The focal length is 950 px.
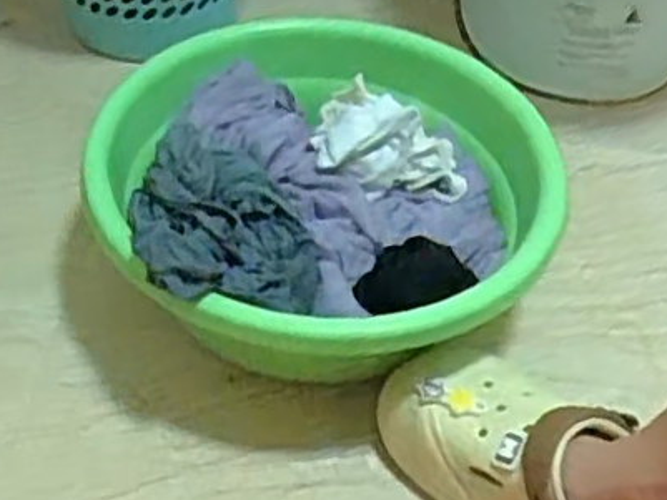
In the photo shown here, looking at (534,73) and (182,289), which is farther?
(534,73)

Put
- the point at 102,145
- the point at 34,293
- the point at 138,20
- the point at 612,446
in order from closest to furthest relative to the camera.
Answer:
the point at 612,446 → the point at 102,145 → the point at 34,293 → the point at 138,20

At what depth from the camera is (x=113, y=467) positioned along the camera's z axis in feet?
2.211

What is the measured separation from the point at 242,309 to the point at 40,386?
196 millimetres

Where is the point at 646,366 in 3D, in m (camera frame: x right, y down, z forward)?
(0.245, 0.090, 0.788)

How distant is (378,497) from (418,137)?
0.866 ft

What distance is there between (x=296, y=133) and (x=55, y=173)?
27.6 cm

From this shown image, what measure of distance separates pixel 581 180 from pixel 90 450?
516 millimetres

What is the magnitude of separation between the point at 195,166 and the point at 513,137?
0.916 feet

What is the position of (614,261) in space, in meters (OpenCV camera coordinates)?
(0.242, 0.009, 0.855)

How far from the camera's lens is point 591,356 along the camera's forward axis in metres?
0.787

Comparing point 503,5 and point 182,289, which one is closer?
point 182,289

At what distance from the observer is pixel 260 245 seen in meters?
0.665

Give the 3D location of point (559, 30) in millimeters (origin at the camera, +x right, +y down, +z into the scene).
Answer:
(225, -220, 962)

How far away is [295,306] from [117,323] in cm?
17.9

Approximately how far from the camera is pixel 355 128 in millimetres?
717

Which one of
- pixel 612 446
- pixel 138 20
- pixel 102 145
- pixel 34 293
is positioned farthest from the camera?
pixel 138 20

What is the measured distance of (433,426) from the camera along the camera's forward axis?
66.6 centimetres

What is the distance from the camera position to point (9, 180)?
0.863 metres

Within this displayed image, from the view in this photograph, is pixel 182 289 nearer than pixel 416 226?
Yes

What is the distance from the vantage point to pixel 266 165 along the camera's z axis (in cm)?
71.8

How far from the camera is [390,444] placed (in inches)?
27.03

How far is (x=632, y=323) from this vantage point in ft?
2.671
